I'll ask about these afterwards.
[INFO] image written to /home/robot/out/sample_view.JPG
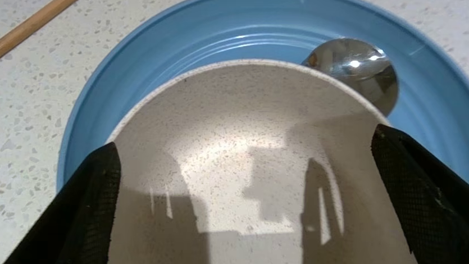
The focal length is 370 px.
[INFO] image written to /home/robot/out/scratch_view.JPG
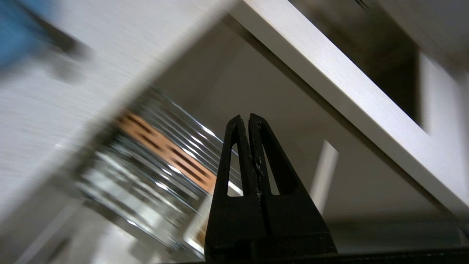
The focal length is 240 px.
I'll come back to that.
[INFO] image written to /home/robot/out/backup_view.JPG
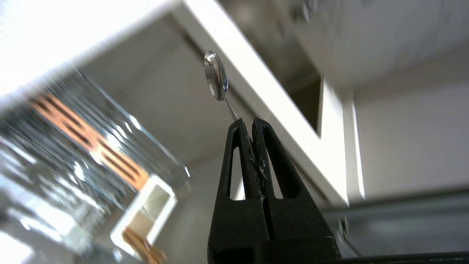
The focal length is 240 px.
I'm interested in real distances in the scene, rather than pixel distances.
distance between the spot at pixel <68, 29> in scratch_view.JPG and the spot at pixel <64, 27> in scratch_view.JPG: 3 millimetres.
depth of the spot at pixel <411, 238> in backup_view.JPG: 621 millimetres.
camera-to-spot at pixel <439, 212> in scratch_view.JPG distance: 407 millimetres.
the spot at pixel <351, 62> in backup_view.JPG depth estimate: 957 millimetres.
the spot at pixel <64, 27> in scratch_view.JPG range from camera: 217 millimetres.
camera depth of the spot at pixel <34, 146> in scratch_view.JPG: 179 millimetres.
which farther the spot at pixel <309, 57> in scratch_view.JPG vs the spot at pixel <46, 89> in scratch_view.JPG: The spot at pixel <309, 57> in scratch_view.JPG.
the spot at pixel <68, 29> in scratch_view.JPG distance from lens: 218 millimetres.
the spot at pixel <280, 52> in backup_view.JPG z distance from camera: 939 millimetres.
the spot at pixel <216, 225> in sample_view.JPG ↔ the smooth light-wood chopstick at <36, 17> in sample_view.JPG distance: 173 millimetres.
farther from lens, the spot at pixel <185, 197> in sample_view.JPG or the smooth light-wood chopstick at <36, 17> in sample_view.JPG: The smooth light-wood chopstick at <36, 17> in sample_view.JPG.
